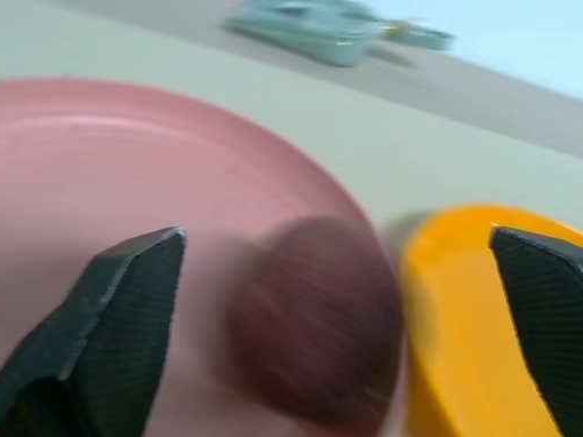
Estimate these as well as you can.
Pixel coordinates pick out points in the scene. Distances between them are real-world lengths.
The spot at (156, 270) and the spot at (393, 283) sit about 9.4 cm from each other.
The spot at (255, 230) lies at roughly 19.8 cm from the camera.
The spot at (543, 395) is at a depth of 8.3 cm.
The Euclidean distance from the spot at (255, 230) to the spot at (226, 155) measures 5.1 cm.
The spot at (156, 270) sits 8.5 cm from the camera.
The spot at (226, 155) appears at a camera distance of 22.8 cm.
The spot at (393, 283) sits 15.6 cm from the camera.
